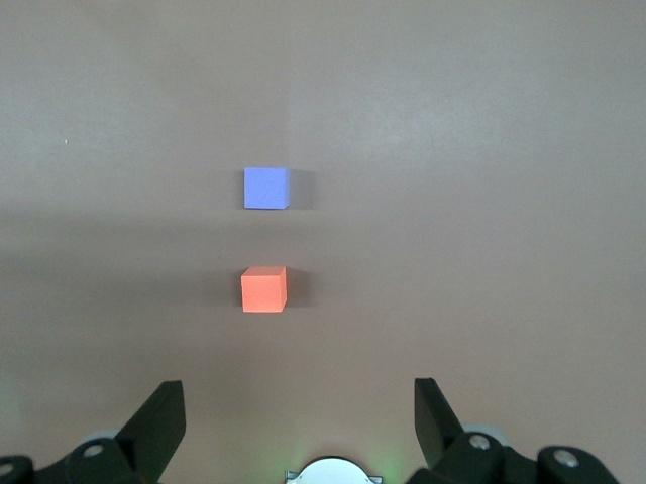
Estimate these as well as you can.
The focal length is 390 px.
How big is the sideways gap from the hand to the blue block at (x=265, y=184), and which way?
[A] right by 74 mm
[B] left by 74 mm
=> [B]
In the approach direction, what's the distance between the fingertips and the blue block at (x=265, y=184)?
[A] 432 mm
[B] 248 mm
[C] 755 mm
[D] 1317 mm
=> [A]
Determine the vertical component, in the gripper camera image, of the blue block at (x=265, y=184)'s offset from the gripper's pointing line.
[A] down by 99 mm
[B] up by 99 mm
=> [B]
